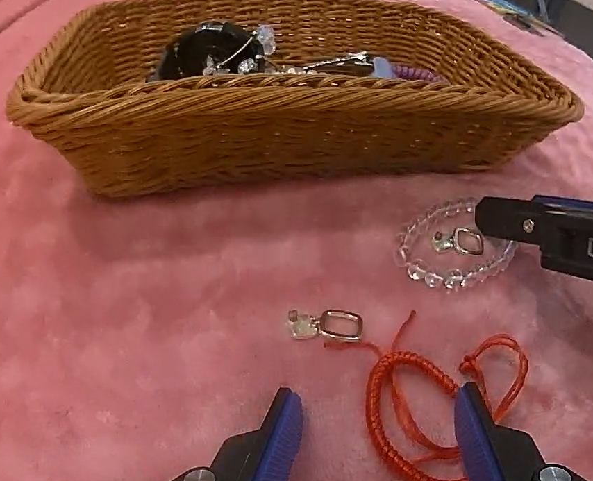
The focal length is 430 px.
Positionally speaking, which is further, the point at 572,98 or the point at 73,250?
the point at 572,98

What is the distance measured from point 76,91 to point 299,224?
13.9 centimetres

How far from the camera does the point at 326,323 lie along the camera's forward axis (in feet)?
0.479

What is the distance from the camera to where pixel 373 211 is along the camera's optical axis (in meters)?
0.194

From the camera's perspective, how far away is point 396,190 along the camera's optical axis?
207mm

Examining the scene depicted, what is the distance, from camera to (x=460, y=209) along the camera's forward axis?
0.202 m

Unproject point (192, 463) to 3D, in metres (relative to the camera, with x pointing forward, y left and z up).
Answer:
(0.107, 0.032, -0.061)

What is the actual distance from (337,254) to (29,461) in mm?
137

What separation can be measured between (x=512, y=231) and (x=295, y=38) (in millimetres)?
218

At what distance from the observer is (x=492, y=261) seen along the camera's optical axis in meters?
0.178

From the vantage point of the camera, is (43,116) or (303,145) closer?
(43,116)

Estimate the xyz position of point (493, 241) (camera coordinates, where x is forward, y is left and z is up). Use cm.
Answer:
(18.7, -9.2, 0.1)

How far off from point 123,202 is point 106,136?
0.045 metres

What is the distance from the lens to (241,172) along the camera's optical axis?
0.634ft

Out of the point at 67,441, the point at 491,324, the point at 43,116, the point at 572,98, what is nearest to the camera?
the point at 67,441

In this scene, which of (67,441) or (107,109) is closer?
(67,441)

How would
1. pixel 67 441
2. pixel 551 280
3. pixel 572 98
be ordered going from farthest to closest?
pixel 572 98, pixel 551 280, pixel 67 441

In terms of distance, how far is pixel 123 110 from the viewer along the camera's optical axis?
132 mm

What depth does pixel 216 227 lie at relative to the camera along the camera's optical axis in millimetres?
179

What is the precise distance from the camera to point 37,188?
190 millimetres

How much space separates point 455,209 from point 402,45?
0.187 meters

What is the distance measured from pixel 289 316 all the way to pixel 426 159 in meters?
0.118

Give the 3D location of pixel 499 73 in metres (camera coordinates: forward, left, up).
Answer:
(0.253, -0.132, 0.118)
